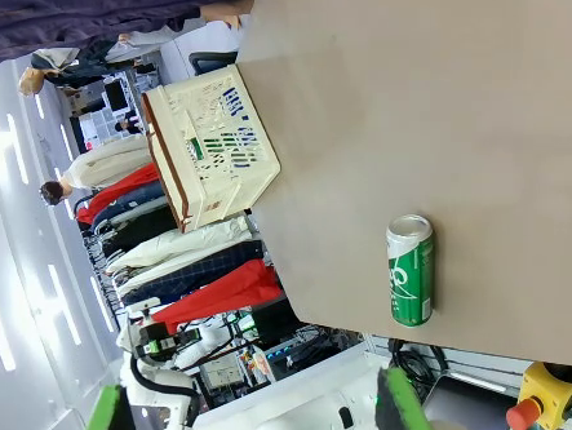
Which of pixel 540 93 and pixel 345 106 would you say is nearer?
pixel 540 93

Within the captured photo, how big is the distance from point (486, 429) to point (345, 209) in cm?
42.6

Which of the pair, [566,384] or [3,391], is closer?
[566,384]

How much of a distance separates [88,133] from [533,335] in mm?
5679

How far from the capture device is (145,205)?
2.281 m

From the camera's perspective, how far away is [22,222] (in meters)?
4.587

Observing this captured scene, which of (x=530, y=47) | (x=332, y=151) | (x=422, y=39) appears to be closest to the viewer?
(x=530, y=47)

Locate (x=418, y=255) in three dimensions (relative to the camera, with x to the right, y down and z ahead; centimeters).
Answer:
(14.7, 4.3, 49.5)

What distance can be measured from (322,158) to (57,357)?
466.9 cm

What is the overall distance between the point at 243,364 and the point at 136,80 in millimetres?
3758

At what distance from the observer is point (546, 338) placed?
37.4 cm

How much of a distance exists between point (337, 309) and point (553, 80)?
2.285ft

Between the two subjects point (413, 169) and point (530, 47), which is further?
point (413, 169)

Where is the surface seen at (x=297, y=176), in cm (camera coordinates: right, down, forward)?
(2.2, -7.2, 85.9)

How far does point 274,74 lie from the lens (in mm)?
769

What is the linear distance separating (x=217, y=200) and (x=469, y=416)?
0.643 meters

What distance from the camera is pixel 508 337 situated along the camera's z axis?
1.420 feet

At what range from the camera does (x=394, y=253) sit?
0.509 meters

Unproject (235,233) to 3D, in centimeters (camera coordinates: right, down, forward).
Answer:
(-24.7, 8.8, 225.8)

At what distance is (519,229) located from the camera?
37.4cm

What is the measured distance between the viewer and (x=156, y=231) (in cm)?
227.0

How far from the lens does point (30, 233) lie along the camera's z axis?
470.7 cm

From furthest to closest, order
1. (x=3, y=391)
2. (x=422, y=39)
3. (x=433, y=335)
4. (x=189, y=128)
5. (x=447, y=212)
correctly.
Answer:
(x=3, y=391), (x=189, y=128), (x=433, y=335), (x=447, y=212), (x=422, y=39)
